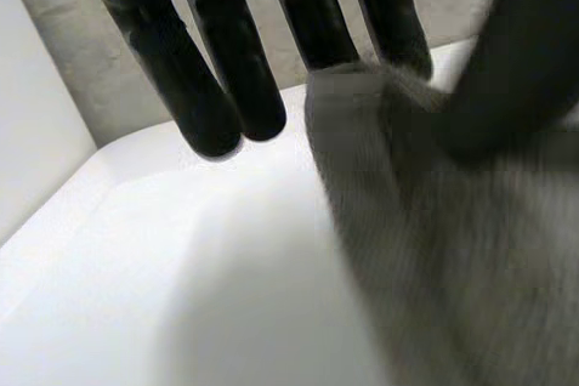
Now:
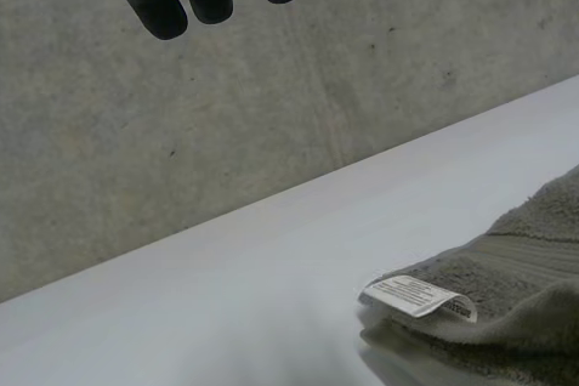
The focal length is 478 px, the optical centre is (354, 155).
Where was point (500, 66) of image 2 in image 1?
out of view
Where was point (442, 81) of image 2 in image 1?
out of view
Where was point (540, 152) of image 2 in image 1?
out of view
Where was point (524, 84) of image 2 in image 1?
out of view
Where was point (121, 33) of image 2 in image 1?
out of view
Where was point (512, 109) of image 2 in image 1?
out of view
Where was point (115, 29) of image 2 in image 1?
out of view
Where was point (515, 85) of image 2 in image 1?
out of view
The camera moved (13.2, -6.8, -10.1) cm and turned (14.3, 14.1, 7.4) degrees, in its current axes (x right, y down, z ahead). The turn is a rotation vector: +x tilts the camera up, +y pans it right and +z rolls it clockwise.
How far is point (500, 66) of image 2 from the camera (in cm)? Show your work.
Same point in image 1: out of view, so can't triangulate
Depth by eye ≈ 77.6 cm
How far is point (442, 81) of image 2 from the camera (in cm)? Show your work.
Same point in image 1: out of view, so can't triangulate
Depth by eye ≈ 73.9 cm
